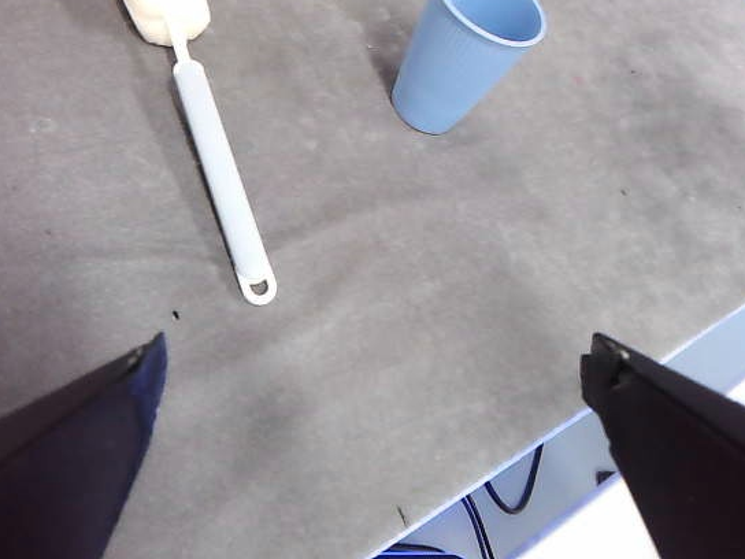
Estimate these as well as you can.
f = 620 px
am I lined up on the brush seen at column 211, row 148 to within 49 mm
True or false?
false
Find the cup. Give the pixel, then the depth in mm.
column 464, row 45, 402 mm
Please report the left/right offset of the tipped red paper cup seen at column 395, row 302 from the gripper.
I don't see the tipped red paper cup anywhere in the frame.
